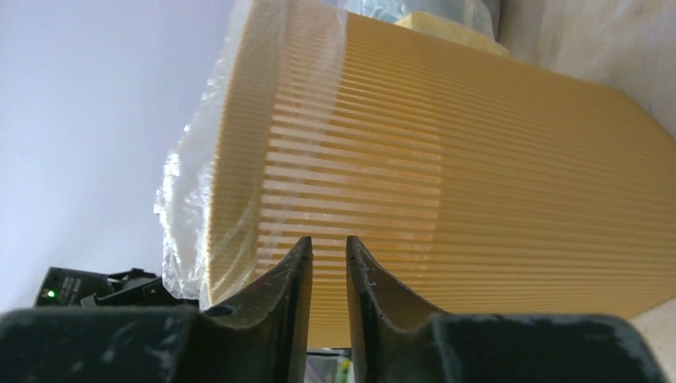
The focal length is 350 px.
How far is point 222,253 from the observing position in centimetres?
13.8

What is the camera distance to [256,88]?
139 mm

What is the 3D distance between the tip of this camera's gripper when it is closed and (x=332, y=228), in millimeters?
7

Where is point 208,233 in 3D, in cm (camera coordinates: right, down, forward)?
(-5.1, 1.5, 13.4)

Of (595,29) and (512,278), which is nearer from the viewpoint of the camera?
(512,278)

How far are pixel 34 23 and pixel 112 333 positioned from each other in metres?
0.996

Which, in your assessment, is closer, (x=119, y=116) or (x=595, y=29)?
(x=595, y=29)

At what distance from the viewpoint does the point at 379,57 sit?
0.185 meters

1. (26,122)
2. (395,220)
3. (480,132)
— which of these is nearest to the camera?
(395,220)

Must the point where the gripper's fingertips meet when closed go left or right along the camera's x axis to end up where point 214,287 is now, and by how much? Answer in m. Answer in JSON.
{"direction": "left", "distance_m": 0.048}

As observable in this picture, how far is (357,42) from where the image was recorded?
185 millimetres

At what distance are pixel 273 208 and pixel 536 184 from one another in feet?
0.470

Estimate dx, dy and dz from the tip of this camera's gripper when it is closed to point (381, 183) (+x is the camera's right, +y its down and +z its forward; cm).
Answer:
(2.4, -2.5, 1.0)

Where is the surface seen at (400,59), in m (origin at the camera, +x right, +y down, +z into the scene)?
(0.035, -0.075, 0.191)

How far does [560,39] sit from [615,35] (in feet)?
0.223

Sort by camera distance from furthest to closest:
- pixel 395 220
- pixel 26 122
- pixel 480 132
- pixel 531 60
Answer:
pixel 26 122, pixel 531 60, pixel 480 132, pixel 395 220

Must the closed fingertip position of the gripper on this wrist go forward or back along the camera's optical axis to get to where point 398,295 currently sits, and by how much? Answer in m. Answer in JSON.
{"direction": "back", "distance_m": 0.065}

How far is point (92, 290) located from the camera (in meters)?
0.346

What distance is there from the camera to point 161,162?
81.8cm

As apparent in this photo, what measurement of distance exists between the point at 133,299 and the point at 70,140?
2.178ft

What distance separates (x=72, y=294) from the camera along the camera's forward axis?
1.087 ft

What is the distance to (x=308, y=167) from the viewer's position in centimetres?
14.9

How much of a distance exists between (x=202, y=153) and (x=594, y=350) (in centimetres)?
13.3

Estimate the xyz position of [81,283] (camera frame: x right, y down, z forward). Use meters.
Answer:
(-0.258, 0.090, 0.342)

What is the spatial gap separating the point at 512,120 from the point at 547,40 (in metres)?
0.262

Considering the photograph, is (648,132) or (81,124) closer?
(648,132)

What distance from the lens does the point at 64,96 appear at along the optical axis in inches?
29.71
